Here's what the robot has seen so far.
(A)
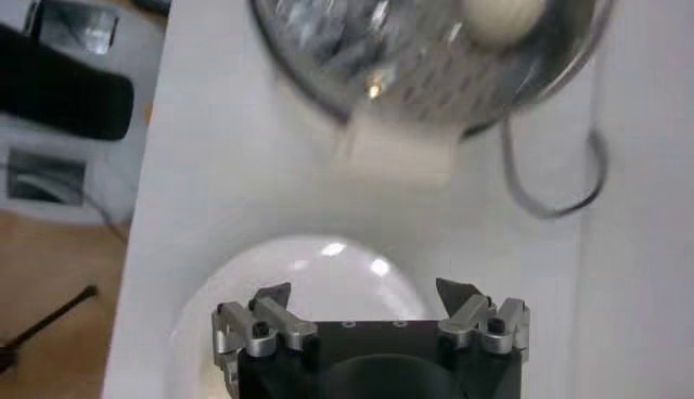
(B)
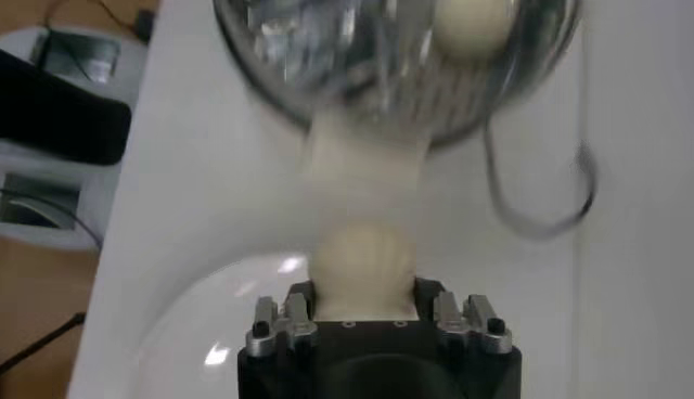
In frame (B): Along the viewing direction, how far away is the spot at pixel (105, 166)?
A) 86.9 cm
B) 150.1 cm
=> A) 86.9 cm
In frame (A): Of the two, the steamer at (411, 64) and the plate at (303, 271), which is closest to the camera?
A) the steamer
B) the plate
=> A) the steamer
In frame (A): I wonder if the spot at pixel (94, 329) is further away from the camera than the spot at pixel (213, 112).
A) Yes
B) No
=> A) Yes
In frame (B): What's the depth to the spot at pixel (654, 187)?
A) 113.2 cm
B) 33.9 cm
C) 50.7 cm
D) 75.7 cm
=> C) 50.7 cm
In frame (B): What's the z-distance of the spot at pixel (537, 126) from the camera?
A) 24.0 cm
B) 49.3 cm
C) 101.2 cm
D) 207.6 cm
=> B) 49.3 cm
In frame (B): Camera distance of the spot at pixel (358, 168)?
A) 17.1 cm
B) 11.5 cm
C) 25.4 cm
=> C) 25.4 cm
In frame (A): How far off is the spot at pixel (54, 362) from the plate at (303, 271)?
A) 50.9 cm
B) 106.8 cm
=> B) 106.8 cm
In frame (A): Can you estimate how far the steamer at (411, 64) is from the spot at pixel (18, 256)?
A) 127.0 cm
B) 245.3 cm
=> A) 127.0 cm
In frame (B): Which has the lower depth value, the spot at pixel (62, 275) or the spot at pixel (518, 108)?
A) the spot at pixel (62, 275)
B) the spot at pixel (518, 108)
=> B) the spot at pixel (518, 108)
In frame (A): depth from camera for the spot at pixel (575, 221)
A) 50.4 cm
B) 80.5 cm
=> A) 50.4 cm
